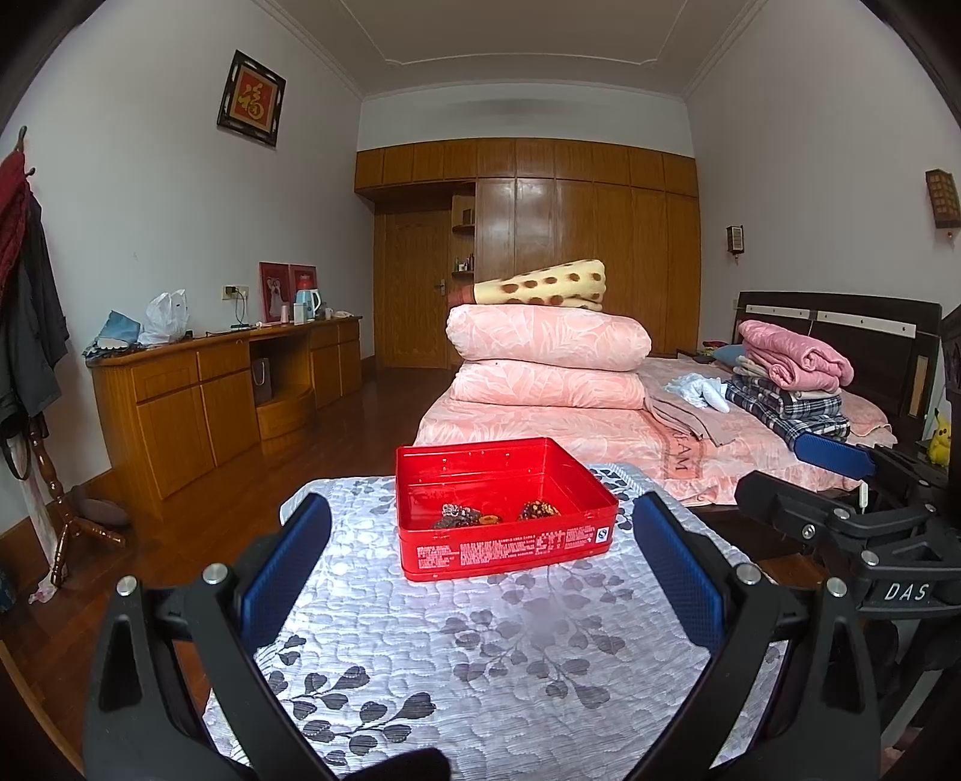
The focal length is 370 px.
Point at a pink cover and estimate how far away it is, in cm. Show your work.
Position in the image: (485, 331)
Opposite edges: (446, 329), (650, 343)
Apparent span = √((650 − 446)² + (343 − 329)²) = 204 px
Real span ≈ 65.0 cm
Distance = focal length × real span / apparent span = 370 × 65.0 / 204 = 117.9 cm
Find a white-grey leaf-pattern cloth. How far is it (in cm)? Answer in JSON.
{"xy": [545, 673], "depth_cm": 23.5}
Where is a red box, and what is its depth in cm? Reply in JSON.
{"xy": [495, 478], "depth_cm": 58.3}
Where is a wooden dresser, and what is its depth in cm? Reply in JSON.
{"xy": [178, 410], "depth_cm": 116.1}
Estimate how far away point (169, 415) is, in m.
1.105
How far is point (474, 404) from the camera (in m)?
1.162
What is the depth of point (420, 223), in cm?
394.5
